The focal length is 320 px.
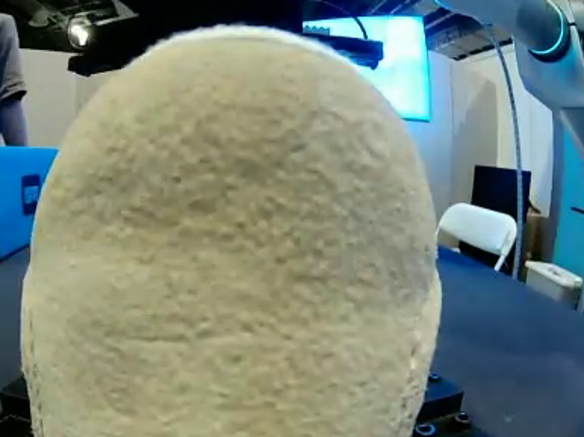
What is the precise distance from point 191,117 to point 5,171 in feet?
1.326

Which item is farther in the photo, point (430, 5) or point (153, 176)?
point (430, 5)

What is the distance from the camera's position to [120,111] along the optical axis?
3.8 cm

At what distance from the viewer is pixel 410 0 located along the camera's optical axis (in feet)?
9.181

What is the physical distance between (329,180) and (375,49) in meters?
0.108

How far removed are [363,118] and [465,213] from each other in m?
1.363

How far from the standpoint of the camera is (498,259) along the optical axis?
1.017m

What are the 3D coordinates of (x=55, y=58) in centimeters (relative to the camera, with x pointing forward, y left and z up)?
(182.6, 182.7, 137.1)

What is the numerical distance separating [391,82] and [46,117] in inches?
96.15

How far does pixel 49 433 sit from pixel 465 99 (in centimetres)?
299.8

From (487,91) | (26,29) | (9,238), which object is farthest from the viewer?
(26,29)

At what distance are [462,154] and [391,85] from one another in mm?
1147

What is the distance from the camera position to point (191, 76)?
3.8 cm

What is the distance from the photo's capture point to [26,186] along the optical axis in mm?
324

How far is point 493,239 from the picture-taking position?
3.369 ft

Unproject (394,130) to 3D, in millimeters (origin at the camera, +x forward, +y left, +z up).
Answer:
(48, -17, 14)

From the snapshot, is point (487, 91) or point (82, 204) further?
point (487, 91)

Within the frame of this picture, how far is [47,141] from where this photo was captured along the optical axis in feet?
6.150

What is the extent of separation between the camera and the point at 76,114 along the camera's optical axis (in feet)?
6.891

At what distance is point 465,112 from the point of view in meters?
2.362

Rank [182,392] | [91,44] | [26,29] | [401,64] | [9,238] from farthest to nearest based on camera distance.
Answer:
[26,29] → [401,64] → [9,238] → [91,44] → [182,392]

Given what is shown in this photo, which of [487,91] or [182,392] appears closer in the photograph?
[182,392]

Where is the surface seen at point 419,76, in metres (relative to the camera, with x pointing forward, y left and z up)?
(1.611, -0.761, 0.808)
